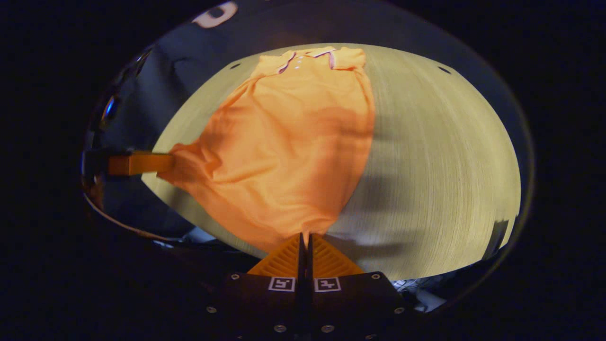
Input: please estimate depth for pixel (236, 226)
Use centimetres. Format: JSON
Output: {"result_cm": 15.4}
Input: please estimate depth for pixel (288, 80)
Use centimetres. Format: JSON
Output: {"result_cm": 25.1}
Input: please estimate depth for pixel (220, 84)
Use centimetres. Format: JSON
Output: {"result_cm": 35.8}
